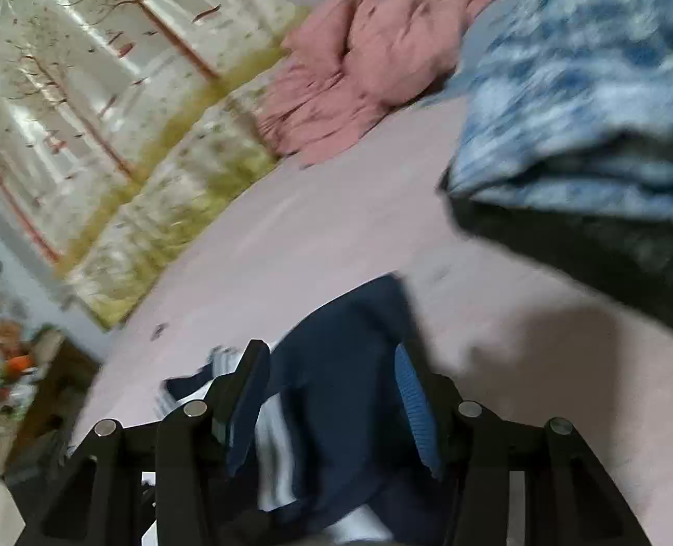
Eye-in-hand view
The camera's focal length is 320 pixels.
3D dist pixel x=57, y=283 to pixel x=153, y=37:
135.1 cm
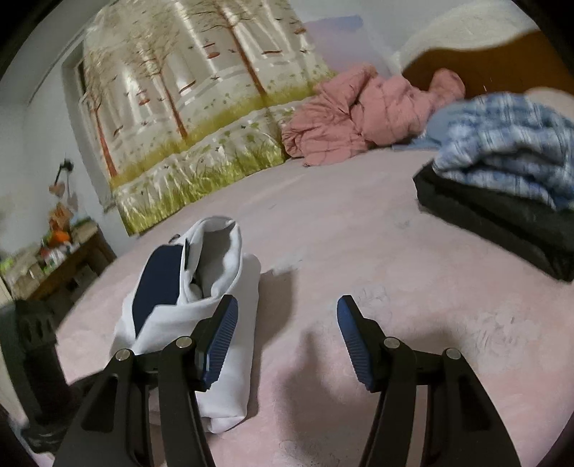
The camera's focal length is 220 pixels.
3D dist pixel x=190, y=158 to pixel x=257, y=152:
39.4 cm
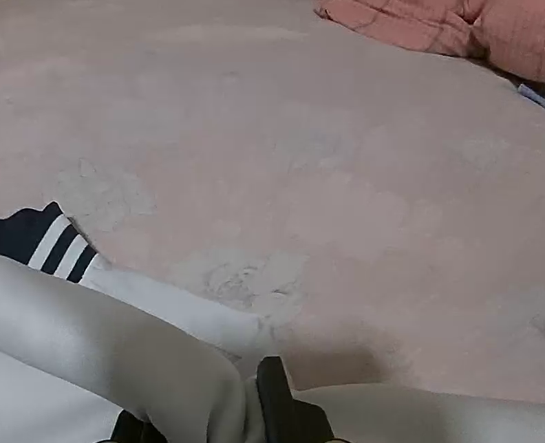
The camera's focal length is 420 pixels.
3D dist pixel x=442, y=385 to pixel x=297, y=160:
18.6 cm
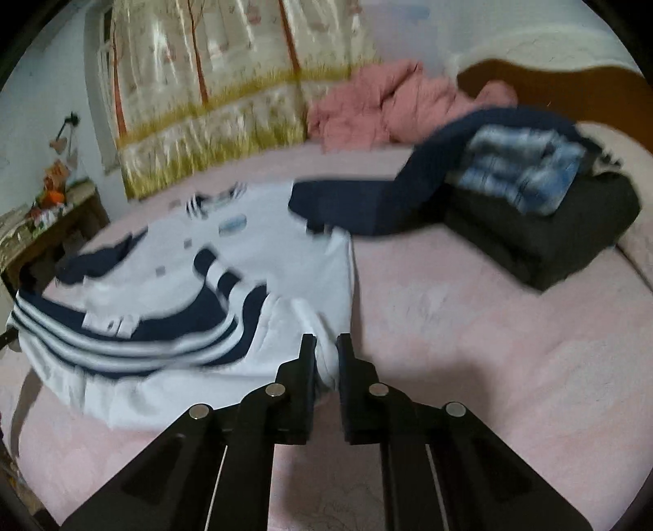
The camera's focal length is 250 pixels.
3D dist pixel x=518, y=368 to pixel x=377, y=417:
13.5 cm
